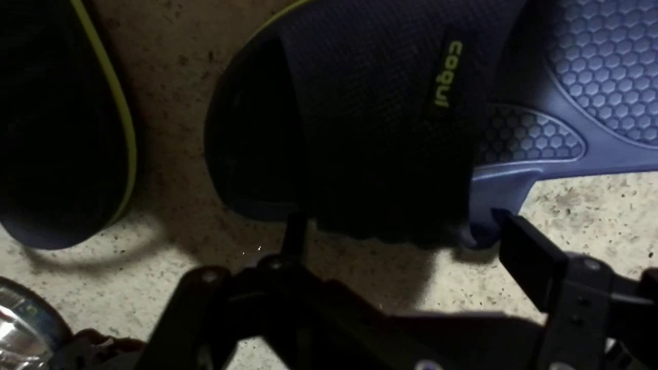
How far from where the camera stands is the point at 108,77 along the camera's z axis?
0.192m

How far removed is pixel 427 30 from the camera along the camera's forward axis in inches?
5.15

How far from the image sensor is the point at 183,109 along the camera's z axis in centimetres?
21.7

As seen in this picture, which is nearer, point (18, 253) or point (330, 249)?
point (330, 249)

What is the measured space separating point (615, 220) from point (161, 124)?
0.881ft

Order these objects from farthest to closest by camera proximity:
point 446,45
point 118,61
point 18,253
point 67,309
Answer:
point 67,309
point 18,253
point 118,61
point 446,45

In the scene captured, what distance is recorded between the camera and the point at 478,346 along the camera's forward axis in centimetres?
8.6

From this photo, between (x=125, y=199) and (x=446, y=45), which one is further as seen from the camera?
(x=125, y=199)

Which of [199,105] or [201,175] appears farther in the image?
[201,175]

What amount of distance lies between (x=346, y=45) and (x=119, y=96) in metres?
0.131

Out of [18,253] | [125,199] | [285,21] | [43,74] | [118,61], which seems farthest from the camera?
[18,253]

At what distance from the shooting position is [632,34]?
0.500 feet

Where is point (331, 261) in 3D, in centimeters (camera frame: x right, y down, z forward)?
(0.0, 5.3, 26.1)

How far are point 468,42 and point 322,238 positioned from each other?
0.524ft

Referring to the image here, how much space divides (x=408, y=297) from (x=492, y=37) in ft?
0.633

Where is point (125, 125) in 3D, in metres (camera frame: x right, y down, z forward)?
(-0.113, -0.033, 0.206)

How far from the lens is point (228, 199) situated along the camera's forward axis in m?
0.205

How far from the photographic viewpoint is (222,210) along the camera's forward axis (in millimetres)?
252

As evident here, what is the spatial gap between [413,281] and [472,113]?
0.157 meters

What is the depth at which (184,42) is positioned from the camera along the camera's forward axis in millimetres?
197

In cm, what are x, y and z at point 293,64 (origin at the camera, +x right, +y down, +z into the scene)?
(-1.5, -4.8, 14.9)

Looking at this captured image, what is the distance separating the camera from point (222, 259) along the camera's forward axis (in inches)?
10.85

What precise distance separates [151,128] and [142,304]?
0.171 m
